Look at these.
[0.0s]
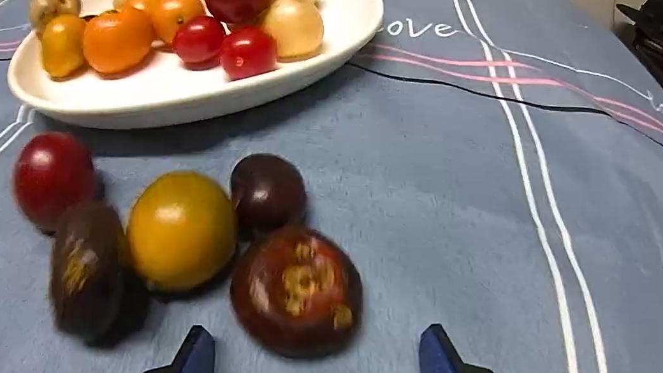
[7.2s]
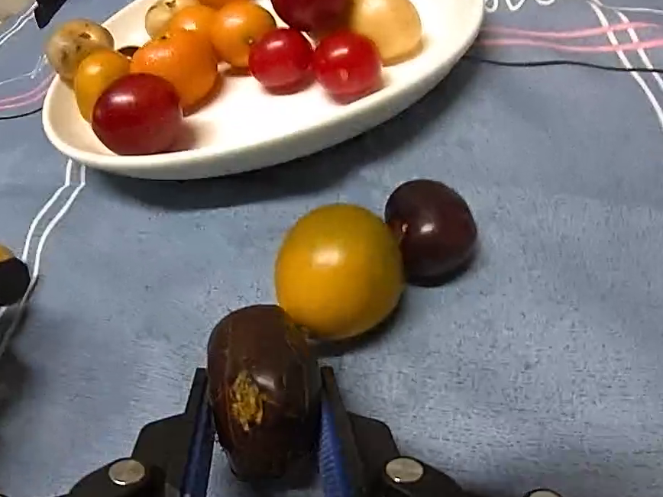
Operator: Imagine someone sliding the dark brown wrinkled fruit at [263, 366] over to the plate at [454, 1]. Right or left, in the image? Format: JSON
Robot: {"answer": "right"}
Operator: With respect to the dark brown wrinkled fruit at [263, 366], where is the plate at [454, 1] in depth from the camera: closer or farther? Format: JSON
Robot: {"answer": "farther"}
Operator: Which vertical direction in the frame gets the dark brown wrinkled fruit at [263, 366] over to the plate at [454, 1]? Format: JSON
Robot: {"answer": "up"}
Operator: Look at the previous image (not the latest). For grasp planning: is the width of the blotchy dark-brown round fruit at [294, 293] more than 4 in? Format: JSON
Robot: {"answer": false}
